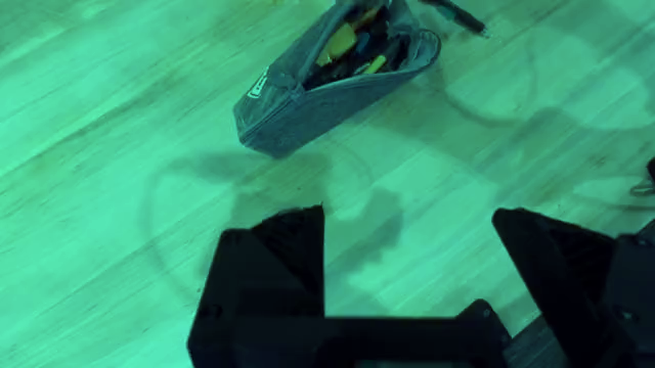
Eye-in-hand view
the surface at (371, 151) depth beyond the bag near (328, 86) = 0.104 meters.
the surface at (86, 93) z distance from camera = 0.392 meters.
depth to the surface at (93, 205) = 0.393 meters.
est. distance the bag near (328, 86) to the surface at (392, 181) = 0.159 meters.
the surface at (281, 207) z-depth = 0.426 meters.
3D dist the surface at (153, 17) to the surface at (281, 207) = 0.250 meters.
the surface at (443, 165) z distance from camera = 0.459 meters.
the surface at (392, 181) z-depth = 0.449 meters.
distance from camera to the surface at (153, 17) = 0.402 meters.
